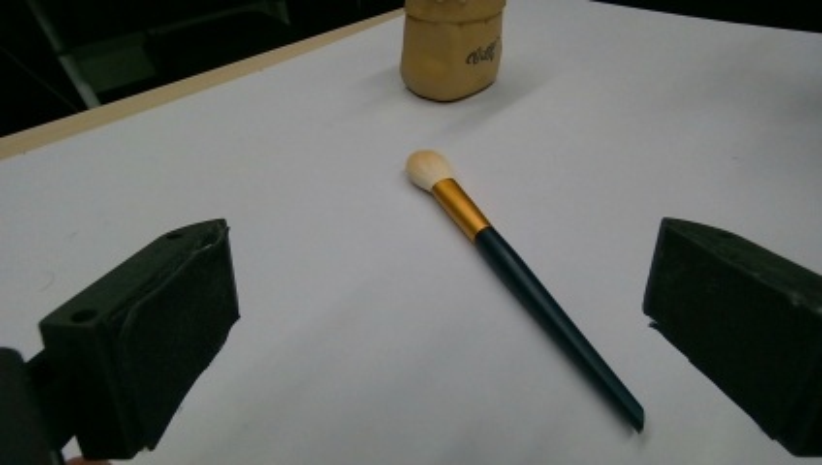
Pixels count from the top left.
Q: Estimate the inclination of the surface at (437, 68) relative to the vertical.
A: 8 degrees.
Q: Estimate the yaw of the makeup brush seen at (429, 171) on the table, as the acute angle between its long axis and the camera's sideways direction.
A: 63 degrees.
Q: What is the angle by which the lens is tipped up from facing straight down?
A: 48 degrees.
